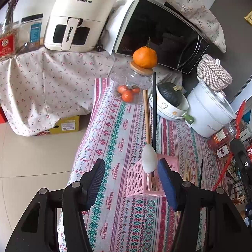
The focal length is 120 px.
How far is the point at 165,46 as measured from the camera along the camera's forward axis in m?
0.414

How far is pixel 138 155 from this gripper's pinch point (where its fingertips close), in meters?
0.182

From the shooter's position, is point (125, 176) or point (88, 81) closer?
point (125, 176)

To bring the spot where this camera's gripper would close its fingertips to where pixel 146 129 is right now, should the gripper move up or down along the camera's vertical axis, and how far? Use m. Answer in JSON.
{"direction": "up", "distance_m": 0.035}

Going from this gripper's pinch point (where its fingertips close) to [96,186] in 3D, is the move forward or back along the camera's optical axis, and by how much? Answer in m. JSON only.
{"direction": "back", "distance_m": 0.041}

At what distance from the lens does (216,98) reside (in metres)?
0.336

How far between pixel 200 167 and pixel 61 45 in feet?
2.090

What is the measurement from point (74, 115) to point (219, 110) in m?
0.617

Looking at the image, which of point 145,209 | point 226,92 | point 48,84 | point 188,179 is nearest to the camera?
point 145,209

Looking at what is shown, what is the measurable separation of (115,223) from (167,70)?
27.25 inches

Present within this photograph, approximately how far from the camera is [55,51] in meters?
0.328

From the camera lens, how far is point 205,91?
1.188 feet

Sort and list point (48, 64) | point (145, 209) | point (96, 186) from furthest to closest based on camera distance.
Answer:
1. point (48, 64)
2. point (145, 209)
3. point (96, 186)

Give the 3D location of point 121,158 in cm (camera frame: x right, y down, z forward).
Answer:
(-1.1, 7.9, 28.1)

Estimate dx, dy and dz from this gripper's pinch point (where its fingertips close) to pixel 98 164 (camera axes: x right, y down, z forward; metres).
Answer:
(-0.032, -0.005, -0.023)

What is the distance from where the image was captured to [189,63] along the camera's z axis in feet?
1.624

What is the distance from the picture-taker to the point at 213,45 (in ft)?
1.358

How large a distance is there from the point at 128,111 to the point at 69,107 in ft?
1.019

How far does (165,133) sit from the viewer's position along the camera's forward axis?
1.282 feet

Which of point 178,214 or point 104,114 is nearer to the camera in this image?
point 178,214

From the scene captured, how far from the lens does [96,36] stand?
36.8cm

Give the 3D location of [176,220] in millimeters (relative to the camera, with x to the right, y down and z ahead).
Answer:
(130, 247, 215)

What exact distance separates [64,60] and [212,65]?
567mm

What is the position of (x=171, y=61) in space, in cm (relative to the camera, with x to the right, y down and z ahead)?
(22.1, -32.1, 49.4)

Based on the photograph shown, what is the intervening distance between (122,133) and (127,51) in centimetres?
30.5

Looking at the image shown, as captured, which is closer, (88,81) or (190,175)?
(190,175)

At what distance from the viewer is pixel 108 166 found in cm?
26.0
